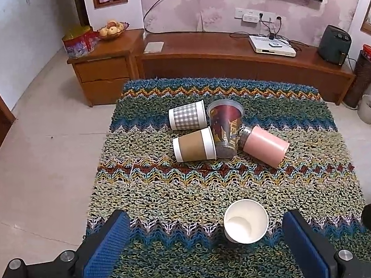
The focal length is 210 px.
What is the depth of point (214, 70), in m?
1.398
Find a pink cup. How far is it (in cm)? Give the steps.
Location: (264, 146)
Opposite edges: (240, 133), (284, 156)
Size in pixels = √((284 − 240)² + (156 − 133)²) = 50 px
Physical size ≈ 10.8 cm
Depth = focal length × physical size ÷ size in pixels = 210 × 10.8 ÷ 50 = 45.4 cm
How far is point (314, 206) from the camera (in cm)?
40.7
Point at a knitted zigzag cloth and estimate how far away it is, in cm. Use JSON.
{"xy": [189, 186], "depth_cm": 43.3}
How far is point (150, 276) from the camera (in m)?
0.329
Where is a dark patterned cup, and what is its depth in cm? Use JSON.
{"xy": [225, 127], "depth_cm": 43.9}
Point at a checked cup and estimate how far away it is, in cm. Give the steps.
Location: (186, 115)
Opposite edges: (169, 122), (205, 113)
Size in pixels = √((205 − 169)² + (122 − 113)²) = 37 px
Physical size ≈ 8.7 cm
Depth = focal length × physical size ÷ size in pixels = 210 × 8.7 ÷ 37 = 49.4 cm
